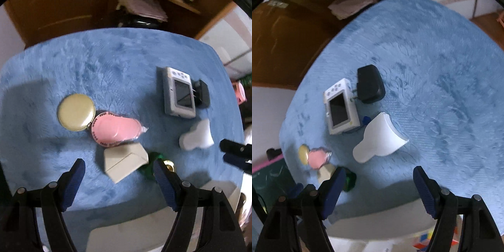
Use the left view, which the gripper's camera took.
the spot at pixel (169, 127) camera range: 19 centimetres.
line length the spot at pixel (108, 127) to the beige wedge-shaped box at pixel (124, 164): 5 centimetres.
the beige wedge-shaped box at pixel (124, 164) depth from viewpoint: 14 centimetres.
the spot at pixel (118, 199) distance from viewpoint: 16 centimetres.
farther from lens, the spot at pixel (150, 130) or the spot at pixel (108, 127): The spot at pixel (150, 130).
